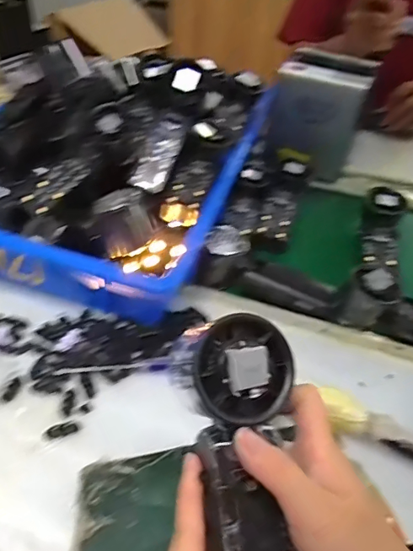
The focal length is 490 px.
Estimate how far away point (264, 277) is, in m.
0.524
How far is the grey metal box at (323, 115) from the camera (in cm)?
74.4
